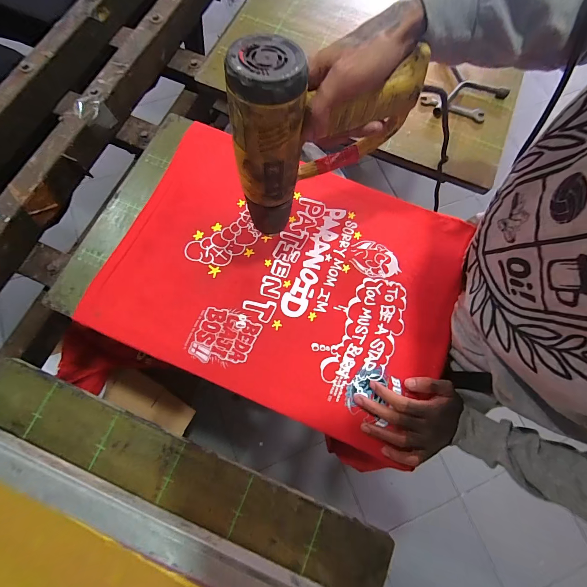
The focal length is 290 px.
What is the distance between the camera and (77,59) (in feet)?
1.909

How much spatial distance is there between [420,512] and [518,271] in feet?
4.045

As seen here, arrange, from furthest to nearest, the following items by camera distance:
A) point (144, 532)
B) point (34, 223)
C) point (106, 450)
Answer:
point (34, 223) → point (106, 450) → point (144, 532)

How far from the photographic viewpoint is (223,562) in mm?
337

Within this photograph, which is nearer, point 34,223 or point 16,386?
point 16,386

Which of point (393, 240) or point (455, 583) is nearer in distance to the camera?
point (393, 240)

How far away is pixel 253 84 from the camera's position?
0.236 meters

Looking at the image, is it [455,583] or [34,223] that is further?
[455,583]

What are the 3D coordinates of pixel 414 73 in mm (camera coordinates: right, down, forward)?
(114, -207, 276)

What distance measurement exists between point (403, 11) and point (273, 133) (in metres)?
0.150

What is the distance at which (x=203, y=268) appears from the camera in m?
0.475

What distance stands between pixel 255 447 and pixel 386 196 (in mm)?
1092

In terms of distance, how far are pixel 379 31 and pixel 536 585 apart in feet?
5.739

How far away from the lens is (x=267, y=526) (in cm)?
38.1

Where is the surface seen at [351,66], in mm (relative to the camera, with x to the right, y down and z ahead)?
(49, -194, 252)

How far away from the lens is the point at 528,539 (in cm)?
109.9

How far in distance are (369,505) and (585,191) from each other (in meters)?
1.290

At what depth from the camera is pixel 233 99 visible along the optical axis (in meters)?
0.254

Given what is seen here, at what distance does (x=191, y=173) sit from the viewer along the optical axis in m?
0.505

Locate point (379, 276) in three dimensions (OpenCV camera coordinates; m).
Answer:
(0.142, -0.028, 0.482)

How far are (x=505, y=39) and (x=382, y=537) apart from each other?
0.574 meters

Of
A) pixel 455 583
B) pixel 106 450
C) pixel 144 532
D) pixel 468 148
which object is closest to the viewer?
pixel 144 532

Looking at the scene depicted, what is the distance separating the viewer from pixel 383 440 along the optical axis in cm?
40.7
